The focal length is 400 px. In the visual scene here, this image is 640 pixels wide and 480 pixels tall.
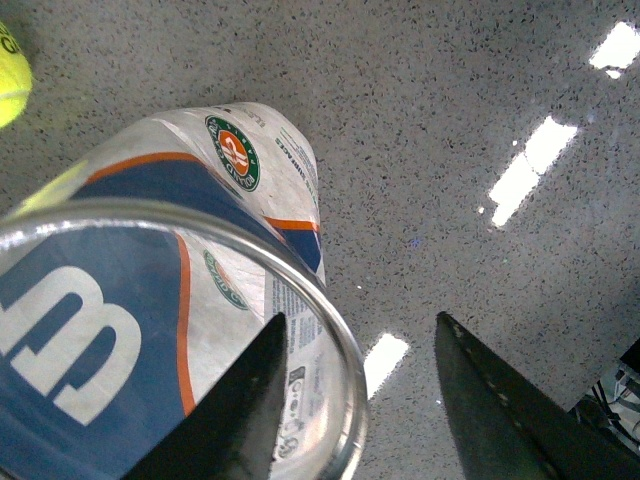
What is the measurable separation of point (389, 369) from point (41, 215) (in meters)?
0.276

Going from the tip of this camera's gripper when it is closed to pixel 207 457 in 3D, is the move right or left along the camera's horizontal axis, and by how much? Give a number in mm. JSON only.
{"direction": "left", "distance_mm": 25}

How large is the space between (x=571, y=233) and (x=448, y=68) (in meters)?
0.147

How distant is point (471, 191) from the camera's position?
10.62 inches

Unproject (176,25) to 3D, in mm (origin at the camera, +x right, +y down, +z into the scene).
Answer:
(-84, -130, 234)

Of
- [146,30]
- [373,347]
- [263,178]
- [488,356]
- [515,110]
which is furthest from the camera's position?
[373,347]

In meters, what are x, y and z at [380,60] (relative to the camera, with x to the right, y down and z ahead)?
(0.037, -0.114, 0.244)

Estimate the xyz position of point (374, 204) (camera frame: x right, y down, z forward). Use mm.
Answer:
(37, -28, 269)

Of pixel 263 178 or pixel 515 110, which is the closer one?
pixel 263 178

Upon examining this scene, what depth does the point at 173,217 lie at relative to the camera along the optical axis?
7.9 cm

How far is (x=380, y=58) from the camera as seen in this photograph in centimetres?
24.3

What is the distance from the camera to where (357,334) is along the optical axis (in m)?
0.298

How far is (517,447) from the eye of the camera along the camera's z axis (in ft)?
0.216

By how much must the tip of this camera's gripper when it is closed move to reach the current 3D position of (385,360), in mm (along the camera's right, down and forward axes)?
(42, 66, 204)

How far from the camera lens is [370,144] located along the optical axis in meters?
0.258

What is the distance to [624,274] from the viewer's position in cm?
29.4

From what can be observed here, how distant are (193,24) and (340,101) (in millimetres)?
98

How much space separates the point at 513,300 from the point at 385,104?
17.2 centimetres

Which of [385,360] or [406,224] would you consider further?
[385,360]

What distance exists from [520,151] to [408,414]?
0.215 metres

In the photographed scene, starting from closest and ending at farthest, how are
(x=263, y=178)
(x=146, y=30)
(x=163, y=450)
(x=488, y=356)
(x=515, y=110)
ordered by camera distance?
1. (x=163, y=450)
2. (x=488, y=356)
3. (x=263, y=178)
4. (x=146, y=30)
5. (x=515, y=110)

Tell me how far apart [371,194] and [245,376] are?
20.7cm

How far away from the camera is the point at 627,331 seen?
0.308 metres

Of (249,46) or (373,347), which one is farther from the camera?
(373,347)

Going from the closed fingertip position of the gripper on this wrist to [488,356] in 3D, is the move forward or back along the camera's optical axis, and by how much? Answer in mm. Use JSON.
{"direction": "back", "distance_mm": 20}

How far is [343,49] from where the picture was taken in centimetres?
24.1

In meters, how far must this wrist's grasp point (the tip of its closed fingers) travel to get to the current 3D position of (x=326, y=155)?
0.176
